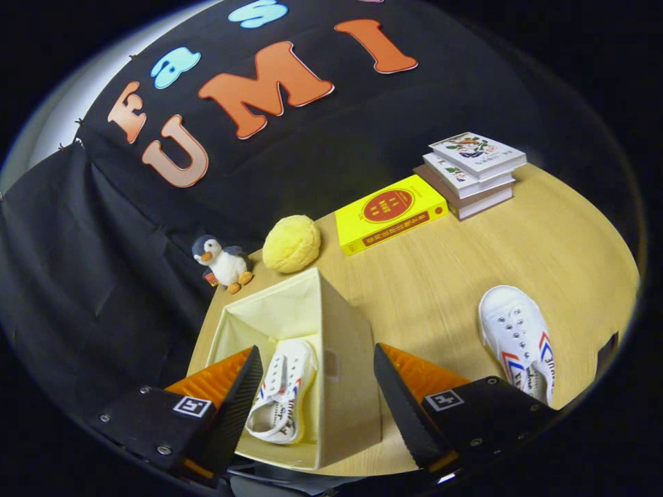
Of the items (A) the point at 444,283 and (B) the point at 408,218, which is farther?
(B) the point at 408,218

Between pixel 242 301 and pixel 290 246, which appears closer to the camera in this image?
pixel 242 301

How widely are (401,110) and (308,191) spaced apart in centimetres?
45.3

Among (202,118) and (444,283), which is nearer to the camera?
(444,283)

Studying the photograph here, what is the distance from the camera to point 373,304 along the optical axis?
1.243 ft

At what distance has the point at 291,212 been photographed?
82.6 cm

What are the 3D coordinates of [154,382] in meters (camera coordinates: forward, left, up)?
(0.593, 0.776, -0.681)

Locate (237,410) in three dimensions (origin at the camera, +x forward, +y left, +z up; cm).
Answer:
(7.2, 4.2, -8.6)

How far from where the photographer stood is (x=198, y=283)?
950 mm

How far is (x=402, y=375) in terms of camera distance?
93 mm

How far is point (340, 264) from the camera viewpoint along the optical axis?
51.4 centimetres

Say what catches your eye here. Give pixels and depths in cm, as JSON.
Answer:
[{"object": "box", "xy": [348, 373], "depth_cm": 19.2}, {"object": "yellow ball", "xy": [291, 243], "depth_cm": 51.5}, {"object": "yellow book", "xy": [389, 212], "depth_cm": 50.2}, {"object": "worktop", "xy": [438, 277], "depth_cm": 35.1}, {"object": "toy penguin", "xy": [223, 263], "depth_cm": 62.2}]

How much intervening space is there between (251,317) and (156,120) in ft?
2.905

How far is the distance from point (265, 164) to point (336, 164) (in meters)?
0.237

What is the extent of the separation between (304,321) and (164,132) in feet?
2.904

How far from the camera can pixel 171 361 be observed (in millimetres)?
720

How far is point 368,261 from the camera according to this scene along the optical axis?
47.5cm

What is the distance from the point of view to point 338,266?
1.674 feet
